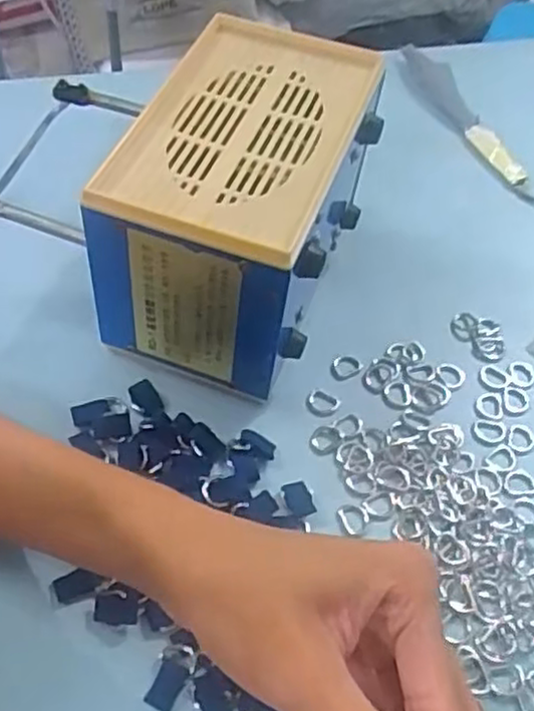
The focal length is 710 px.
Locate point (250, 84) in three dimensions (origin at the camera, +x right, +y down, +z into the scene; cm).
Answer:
(-1.0, -15.3, 41.3)

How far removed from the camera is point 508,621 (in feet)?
1.179

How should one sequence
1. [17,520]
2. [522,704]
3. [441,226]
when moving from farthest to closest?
1. [441,226]
2. [522,704]
3. [17,520]

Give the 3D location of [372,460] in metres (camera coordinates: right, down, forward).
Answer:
(0.060, 0.061, 0.409)

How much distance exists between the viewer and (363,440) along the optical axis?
0.417 meters

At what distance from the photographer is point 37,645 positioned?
0.329m

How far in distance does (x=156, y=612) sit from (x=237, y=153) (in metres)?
0.237

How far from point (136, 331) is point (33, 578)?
0.488 ft

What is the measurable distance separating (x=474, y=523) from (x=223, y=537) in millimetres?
184

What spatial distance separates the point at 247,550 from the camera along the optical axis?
0.830 ft

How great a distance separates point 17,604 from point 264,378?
179 millimetres

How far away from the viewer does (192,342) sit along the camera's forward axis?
401 mm

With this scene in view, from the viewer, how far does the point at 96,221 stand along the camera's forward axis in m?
0.348

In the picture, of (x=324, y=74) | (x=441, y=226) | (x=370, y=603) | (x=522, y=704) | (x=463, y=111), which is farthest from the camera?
(x=463, y=111)

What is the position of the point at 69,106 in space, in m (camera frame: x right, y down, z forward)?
(-0.134, -0.168, 0.483)

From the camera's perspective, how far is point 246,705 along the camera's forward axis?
317 millimetres

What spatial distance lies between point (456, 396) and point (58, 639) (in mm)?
266

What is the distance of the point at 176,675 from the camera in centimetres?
32.6

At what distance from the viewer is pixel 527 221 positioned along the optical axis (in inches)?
21.54

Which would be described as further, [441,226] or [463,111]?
[463,111]

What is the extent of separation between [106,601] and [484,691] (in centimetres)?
18.5

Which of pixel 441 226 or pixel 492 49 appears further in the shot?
pixel 492 49
